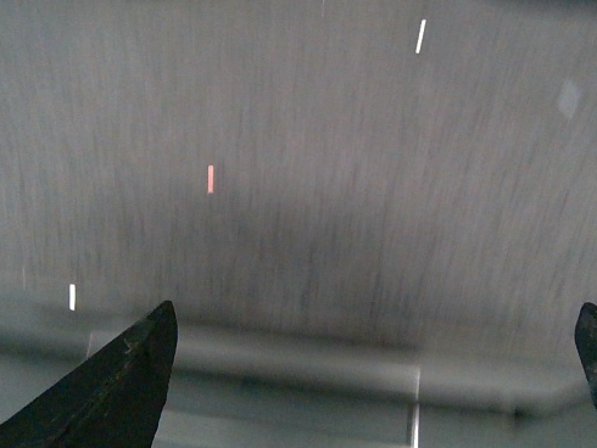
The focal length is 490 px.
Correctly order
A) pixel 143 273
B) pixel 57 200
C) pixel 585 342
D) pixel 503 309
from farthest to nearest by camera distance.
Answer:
pixel 57 200 > pixel 143 273 > pixel 503 309 > pixel 585 342

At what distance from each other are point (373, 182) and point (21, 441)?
18.6 centimetres

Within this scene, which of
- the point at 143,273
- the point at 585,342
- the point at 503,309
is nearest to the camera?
the point at 585,342

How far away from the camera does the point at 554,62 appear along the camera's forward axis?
0.261 metres

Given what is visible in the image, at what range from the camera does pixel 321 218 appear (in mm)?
223

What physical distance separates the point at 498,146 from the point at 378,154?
0.061 m

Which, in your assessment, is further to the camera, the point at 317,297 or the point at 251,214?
the point at 251,214

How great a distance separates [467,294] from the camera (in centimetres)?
20.1

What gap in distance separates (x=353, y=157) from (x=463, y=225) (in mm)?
62

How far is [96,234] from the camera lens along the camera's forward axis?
229 mm

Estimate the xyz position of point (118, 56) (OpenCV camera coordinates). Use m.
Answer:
(-0.106, -0.099, 0.288)

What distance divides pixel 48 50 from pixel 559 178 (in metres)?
0.297

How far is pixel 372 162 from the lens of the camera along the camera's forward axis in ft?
0.774

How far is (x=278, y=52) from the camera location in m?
0.280

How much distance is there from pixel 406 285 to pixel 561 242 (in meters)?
0.073

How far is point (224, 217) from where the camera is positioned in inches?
8.98

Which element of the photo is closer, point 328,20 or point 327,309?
point 327,309

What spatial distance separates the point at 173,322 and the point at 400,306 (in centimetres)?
12.1

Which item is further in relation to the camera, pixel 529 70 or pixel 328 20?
pixel 328 20

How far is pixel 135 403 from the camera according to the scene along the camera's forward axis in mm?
85

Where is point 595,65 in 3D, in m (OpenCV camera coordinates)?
(0.167, -0.090, 0.259)

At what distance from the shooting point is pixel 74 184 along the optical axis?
244mm

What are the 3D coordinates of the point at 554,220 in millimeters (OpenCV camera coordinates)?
(117, -1, 213)
